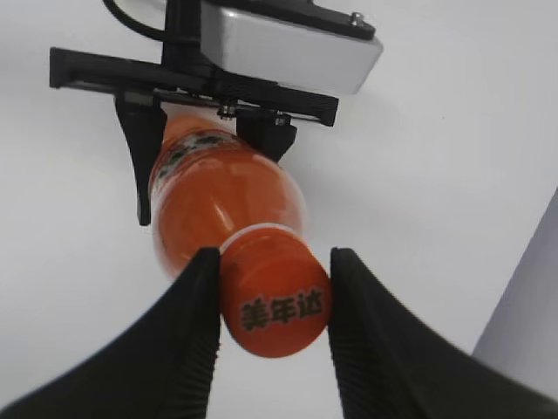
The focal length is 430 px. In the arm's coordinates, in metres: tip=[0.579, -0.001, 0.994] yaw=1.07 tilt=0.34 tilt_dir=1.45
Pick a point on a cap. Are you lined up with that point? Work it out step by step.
Cap: at (275, 301)
Going straight down, the gripper lands at: (276, 283)
Gap right in the picture ≈ -0.005 m
Gap up in the picture ≈ 0.002 m
Picture right, in the arm's axes = (cos(yaw), sin(yaw)) = (cos(1.07), sin(1.07)) = (0.480, 0.877)
Picture up, in the arm's axes = (-sin(yaw), cos(yaw)) = (-0.877, 0.480)
Move = gap right × picture right + gap up × picture up = -0.005 × (0.480, 0.877) + 0.002 × (-0.877, 0.480) = (-0.004, -0.003) m
Goal = tip + move = (0.579, -0.001) + (-0.004, -0.003) = (0.575, -0.004) m
Distance to move = √((-0.004)² + (-0.003)²) = 0.005 m
Lined up (within 0.02 m)? 0.005 < 0.02, so yes
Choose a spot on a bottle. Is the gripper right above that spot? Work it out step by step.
Bottle: at (219, 193)
Going straight down, the gripper lands at: (276, 283)
Gap right in the picture ≈ -0.008 m
Gap up in the picture ≈ 0.017 m
Picture right, in the arm's axes = (cos(yaw), sin(yaw)) = (cos(1.07), sin(1.07)) = (0.480, 0.877)
Picture up, in the arm's axes = (-sin(yaw), cos(yaw)) = (-0.877, 0.480)
Move = gap right × picture right + gap up × picture up = -0.008 × (0.480, 0.877) + 0.017 × (-0.877, 0.480) = (-0.019, 0.001) m
Goal = tip + move = (0.579, -0.001) + (-0.019, 0.001) = (0.560, 0.000) m
Distance to move = √((-0.019)² + 0.001²) = 0.019 m
Lined up (within 0.02 m)? 0.019 < 0.02, so yes
